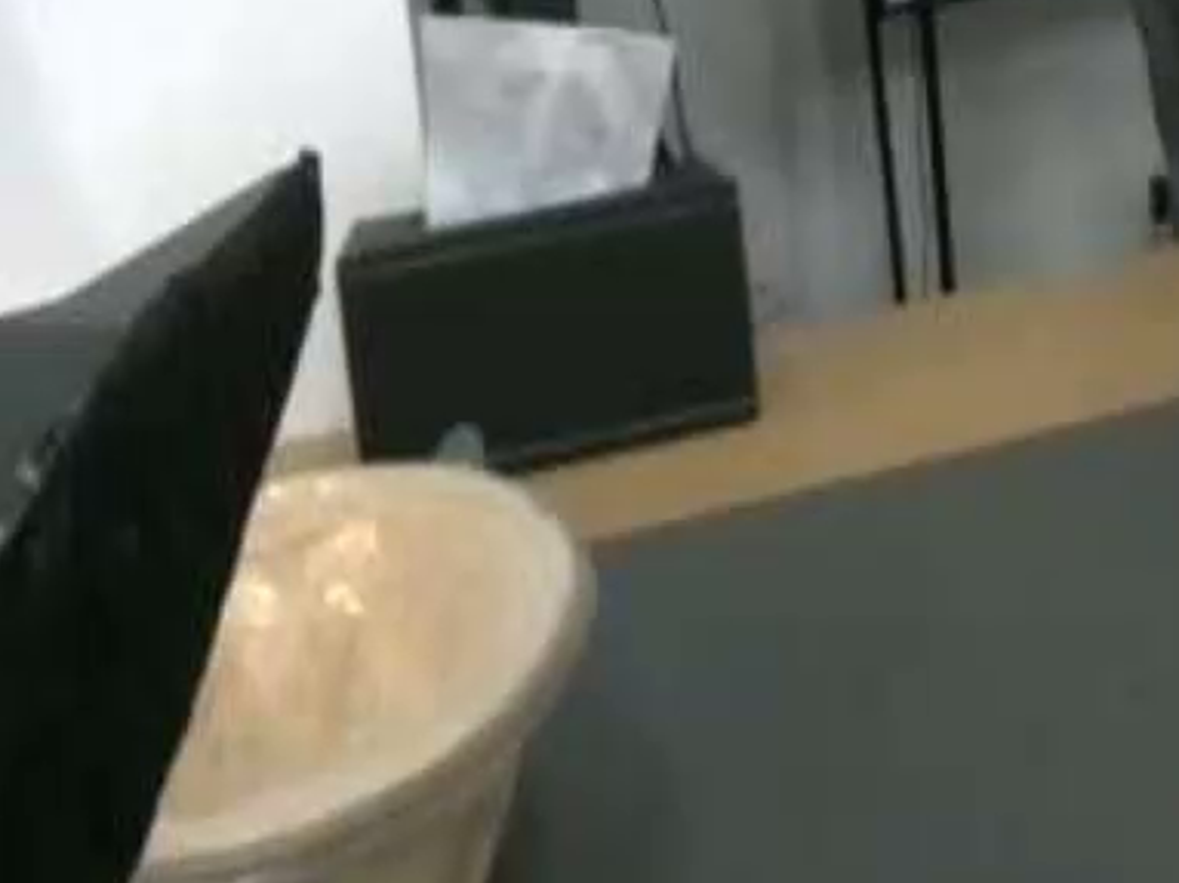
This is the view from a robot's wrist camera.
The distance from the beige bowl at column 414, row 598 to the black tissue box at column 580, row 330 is 28.0 centimeters.
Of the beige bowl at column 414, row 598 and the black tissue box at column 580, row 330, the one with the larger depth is the black tissue box.
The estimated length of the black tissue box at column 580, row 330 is 19.6 centimeters.
